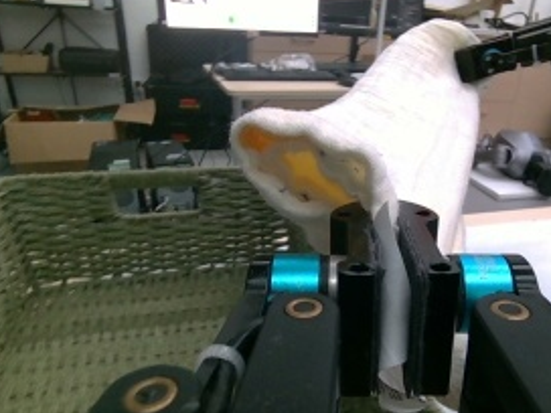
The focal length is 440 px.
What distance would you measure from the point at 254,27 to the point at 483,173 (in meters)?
1.675

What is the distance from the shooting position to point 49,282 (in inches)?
17.91

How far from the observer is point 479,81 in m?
0.309

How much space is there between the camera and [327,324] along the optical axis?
66 mm

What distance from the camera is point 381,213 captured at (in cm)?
9.8

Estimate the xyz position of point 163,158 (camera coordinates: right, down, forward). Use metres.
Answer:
(-0.431, -0.186, 1.809)

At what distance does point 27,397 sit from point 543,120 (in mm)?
3590

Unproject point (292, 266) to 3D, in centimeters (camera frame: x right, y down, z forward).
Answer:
(0.4, 1.2, 8.6)

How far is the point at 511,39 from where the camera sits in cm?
28.5

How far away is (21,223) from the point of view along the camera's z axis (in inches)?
16.86

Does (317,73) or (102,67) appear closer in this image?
(317,73)

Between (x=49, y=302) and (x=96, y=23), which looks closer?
(x=49, y=302)

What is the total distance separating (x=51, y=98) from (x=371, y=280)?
3.373 meters

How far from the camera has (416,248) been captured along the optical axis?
8.4cm

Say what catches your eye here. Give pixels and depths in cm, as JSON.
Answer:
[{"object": "keyboard", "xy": [282, 73], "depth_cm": 174.4}, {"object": "monitor", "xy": [242, 1], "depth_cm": 174.3}]

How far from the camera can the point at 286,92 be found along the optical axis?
5.143ft

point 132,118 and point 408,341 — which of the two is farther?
point 132,118

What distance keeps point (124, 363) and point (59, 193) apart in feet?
0.550
